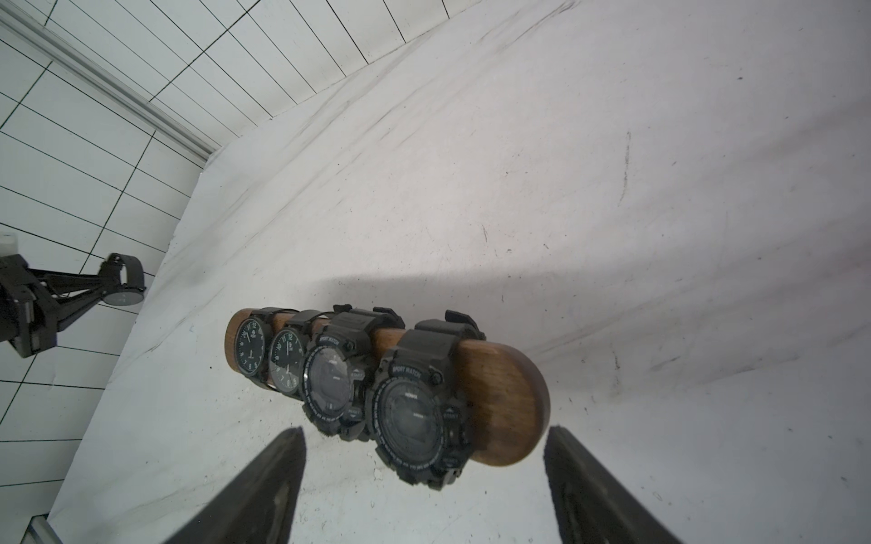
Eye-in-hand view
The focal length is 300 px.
Does the chunky watch at 255,329 lie left or right of the jaws?
Answer:
Left.
Fingertips to the brown wooden stand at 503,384: how far?
Answer:
2.1 inches.
Can you tell how far the chunky watch at 255,329 is from the camera?
Answer:
9.1 inches.
